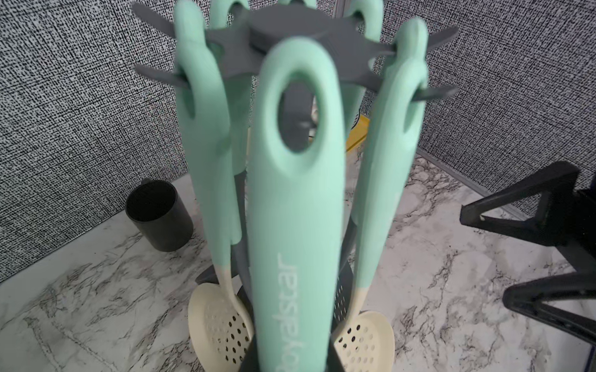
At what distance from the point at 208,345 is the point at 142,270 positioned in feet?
0.75

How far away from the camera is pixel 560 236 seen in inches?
8.11

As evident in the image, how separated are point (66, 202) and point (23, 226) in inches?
2.69

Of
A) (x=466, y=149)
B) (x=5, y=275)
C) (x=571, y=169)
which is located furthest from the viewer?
(x=466, y=149)

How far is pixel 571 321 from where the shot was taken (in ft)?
0.48

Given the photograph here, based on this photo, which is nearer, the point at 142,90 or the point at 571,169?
the point at 571,169

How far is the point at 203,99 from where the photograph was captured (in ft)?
0.23

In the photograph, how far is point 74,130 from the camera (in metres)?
0.40

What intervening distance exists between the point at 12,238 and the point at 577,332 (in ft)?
2.24

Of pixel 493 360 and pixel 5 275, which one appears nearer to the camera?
pixel 493 360

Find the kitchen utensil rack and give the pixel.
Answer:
(284, 29)

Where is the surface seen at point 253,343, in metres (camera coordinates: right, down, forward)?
(-0.014, 0.046, 0.080)

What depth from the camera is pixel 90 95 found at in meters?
0.39

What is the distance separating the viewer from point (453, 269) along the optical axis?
1.531 ft

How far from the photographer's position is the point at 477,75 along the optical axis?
1.749 feet

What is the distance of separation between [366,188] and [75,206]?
566 mm

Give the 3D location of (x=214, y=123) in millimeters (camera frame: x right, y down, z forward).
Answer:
(-24, -17, 74)

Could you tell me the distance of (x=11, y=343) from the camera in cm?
34.7

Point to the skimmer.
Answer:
[293, 219]
